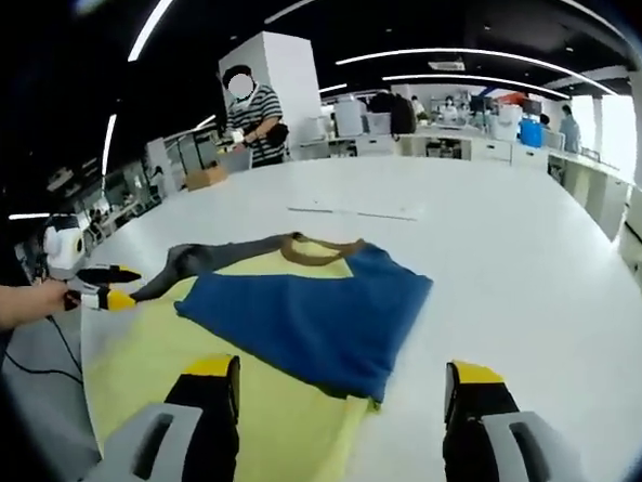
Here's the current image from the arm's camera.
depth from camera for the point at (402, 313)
The depth is 7.9 in.
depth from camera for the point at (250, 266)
The depth is 13.3 in.
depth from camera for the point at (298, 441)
The depth is 4.6 in.
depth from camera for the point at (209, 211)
The depth is 27.9 in.
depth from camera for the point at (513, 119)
The depth is 50.9 in.
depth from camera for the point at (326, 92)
The depth is 202.7 in.
